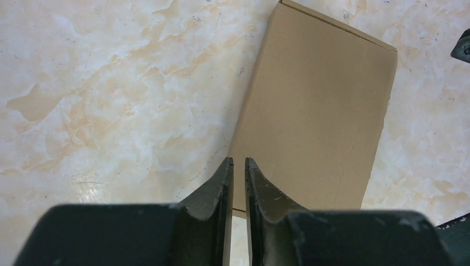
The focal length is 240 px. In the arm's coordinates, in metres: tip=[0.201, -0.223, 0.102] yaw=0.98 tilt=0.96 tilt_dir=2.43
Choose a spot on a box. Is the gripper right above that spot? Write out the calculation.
Box: pixel (310, 124)
Where the gripper would land: (223, 160)
Offset right in the picture ≈ 0.077 m
Offset up in the picture ≈ 0.035 m
Picture right, in the arm's axes = (cos(yaw), sin(yaw)) = (cos(0.98), sin(0.98)) = (0.557, 0.830)
Picture up, in the arm's axes = (-sin(yaw), cos(yaw)) = (-0.830, 0.557)
Move = offset right * picture right + offset up * picture up = 0.077 * (0.557, 0.830) + 0.035 * (-0.830, 0.557) = (0.014, 0.083) m
Target = tip + move = (0.201, -0.223) + (0.014, 0.083) = (0.215, -0.140) m
Length of the move = sqrt(0.014^2 + 0.083^2) = 0.084 m
Lined up (within 0.02 m)? 0.084 >= 0.02, so no
